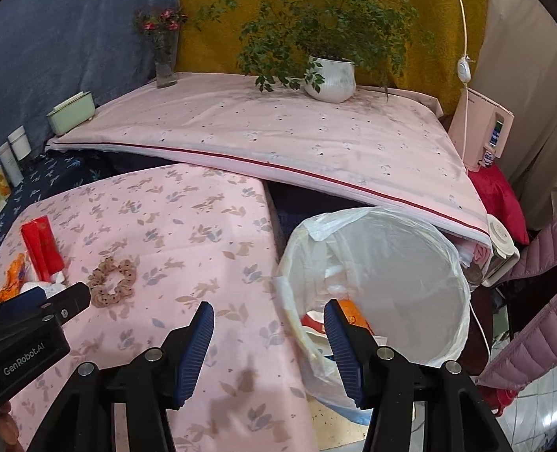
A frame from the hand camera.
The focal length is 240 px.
Depth-wise, how much farther is pixel (303, 96) than pixel (179, 136) (mm)?
236

Give me the depth of pixel (447, 202). Give it in mm.
333

What's the camera's distance to pixel (142, 89) (mm)?
900

Pixel (368, 297) — depth (mm)?
432

i need the depth for pixel (351, 306)
Give it in mm.
452

What's the range from the camera to pixel (135, 228) (mm)?
324

Tell me how far it is between pixel (368, 297) and pixel (303, 96). Give it in mm.
597

Could you work out the distance between pixel (135, 228) and pixel (351, 306) (mm)?
415

